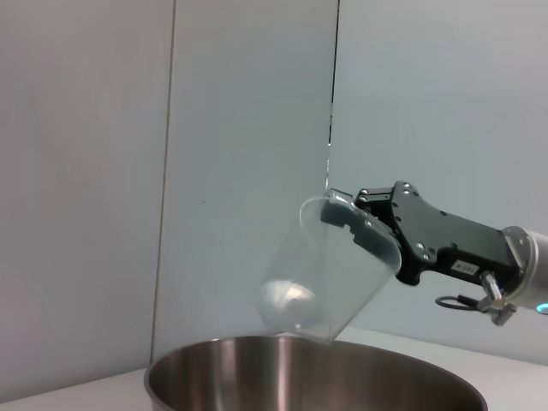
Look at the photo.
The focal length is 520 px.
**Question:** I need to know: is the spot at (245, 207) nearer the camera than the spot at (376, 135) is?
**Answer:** yes

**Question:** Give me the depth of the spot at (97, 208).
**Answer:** about 0.576 meters

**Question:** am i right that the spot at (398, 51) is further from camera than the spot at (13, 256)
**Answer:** yes

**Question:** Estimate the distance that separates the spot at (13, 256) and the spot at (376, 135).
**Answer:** about 0.607 meters

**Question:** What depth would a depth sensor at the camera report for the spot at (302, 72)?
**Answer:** about 0.867 meters

